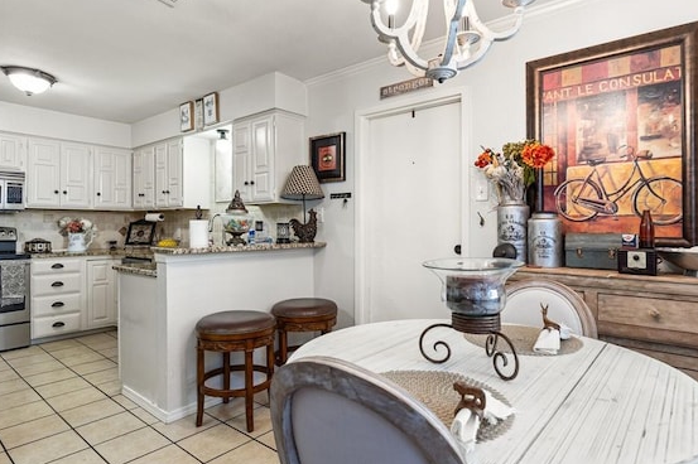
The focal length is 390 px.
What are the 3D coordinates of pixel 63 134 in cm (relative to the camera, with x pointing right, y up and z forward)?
(-331, 113, 456)

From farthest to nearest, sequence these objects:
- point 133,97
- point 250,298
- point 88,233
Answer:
1. point 88,233
2. point 133,97
3. point 250,298

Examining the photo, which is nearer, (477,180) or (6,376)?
(477,180)

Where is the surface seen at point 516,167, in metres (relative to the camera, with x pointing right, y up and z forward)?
(0.99, 0.38, 2.34)

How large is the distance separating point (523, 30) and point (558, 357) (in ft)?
6.84

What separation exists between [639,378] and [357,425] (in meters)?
0.92

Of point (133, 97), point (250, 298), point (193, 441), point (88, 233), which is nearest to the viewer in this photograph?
point (193, 441)

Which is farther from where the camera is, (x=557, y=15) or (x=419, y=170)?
(x=419, y=170)

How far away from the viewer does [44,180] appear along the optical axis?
4.44m

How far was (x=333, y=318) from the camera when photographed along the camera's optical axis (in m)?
2.81

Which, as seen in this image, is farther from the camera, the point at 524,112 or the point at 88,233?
the point at 88,233

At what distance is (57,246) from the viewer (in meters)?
4.81

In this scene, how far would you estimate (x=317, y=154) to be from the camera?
3.53 metres

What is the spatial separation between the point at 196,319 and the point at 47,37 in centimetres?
225

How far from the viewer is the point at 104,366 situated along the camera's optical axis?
3.49 meters

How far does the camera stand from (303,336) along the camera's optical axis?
11.2 ft

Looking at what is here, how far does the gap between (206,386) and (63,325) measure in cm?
268

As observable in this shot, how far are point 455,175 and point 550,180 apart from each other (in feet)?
2.09

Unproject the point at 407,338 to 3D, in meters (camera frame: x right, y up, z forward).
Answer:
(0.22, -0.40, 1.49)

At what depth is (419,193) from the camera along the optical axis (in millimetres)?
2976

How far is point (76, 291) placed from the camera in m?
4.38

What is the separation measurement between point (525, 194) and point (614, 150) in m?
0.49

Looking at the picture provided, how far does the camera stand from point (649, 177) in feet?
6.76
